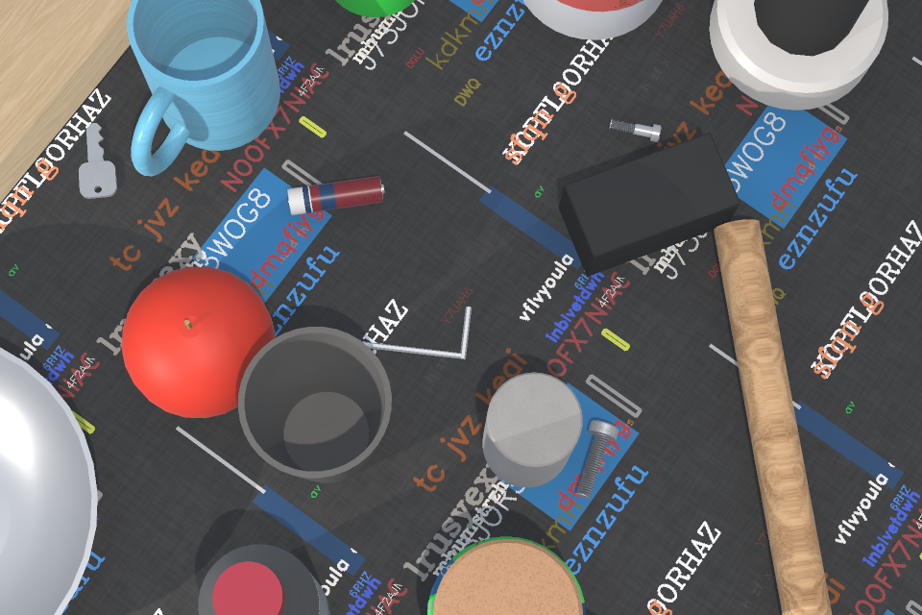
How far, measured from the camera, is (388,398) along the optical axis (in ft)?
2.730

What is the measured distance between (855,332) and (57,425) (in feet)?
1.378

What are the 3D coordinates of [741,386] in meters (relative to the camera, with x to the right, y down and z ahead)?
(0.146, 0.041, 0.923)

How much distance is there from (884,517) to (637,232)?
0.197 metres

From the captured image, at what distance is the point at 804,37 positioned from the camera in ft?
3.018

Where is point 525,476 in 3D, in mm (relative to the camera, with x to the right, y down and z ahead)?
(32, 84, 880)

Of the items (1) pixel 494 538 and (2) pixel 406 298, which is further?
(2) pixel 406 298

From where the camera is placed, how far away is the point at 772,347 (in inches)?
36.10

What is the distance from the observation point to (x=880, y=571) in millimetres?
916

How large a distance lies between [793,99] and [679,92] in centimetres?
6.3

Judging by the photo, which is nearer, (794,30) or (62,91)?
(794,30)

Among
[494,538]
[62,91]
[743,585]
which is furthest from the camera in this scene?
[62,91]

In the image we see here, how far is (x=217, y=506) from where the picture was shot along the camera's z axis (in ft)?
3.010

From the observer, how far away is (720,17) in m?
0.950

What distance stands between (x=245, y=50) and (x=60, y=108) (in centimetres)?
92.4

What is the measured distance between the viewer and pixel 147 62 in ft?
2.846

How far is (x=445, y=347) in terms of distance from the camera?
0.939 meters
